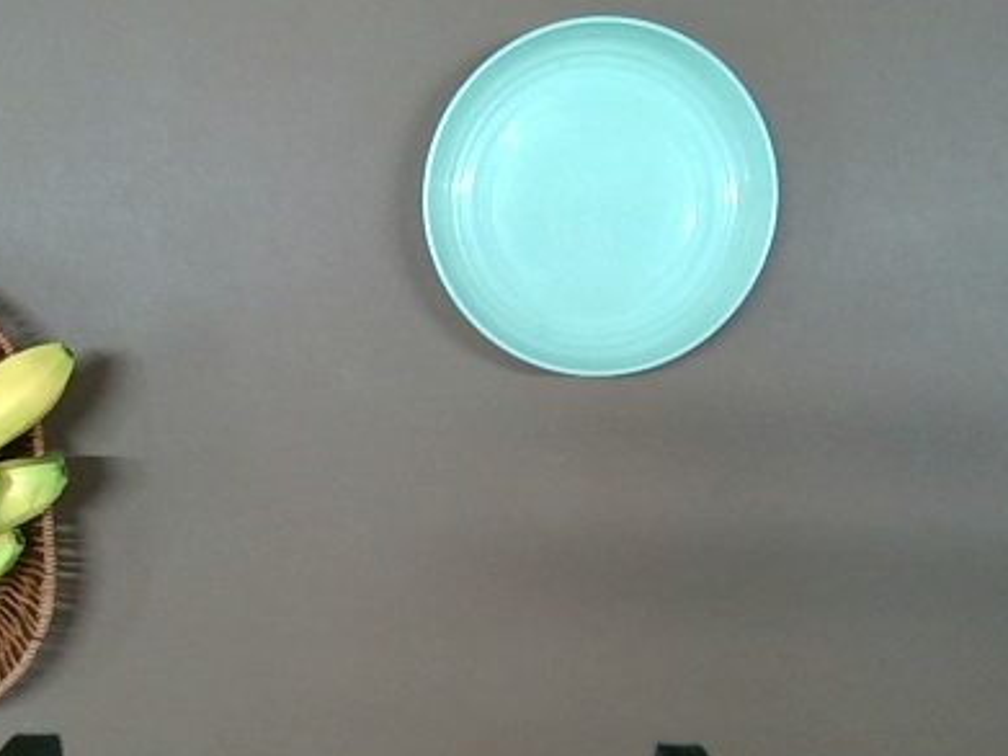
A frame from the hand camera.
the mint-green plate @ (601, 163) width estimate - 0.20m
